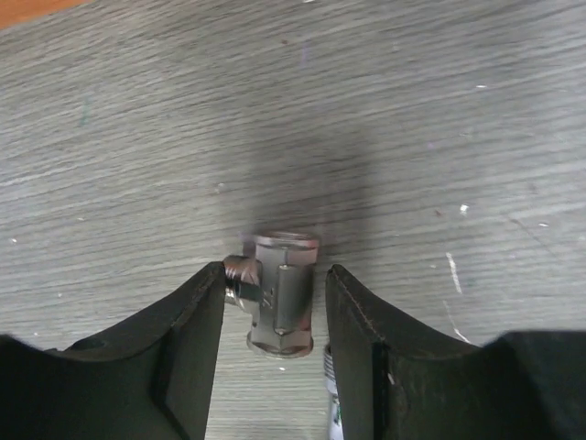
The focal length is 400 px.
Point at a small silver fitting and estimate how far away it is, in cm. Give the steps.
Pixel: (267, 275)
Endpoints: (265, 354), (272, 232)
Size in the image = √((272 - 265)² + (354 - 232)²) = 122 px
Physical size ≈ 4.5 cm
Depth = focal length × physical size / size in the image = 400 × 4.5 / 122 = 14.8 cm
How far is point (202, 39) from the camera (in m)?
0.148
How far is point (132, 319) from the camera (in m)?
0.093
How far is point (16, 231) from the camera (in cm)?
19.5
